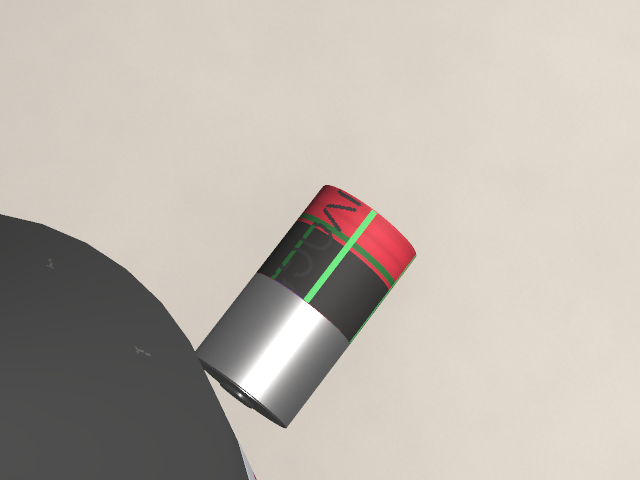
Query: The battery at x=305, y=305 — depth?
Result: 18.9 inches
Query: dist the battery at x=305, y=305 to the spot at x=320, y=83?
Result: 3.2 inches
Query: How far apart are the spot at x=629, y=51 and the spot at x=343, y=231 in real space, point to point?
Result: 4.4 inches
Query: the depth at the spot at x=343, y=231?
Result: 19.1 inches
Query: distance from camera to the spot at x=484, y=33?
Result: 20.9 inches
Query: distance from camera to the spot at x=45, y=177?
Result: 20.5 inches
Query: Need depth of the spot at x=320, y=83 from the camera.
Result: 20.8 inches
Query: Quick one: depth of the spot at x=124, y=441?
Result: 9.7 inches
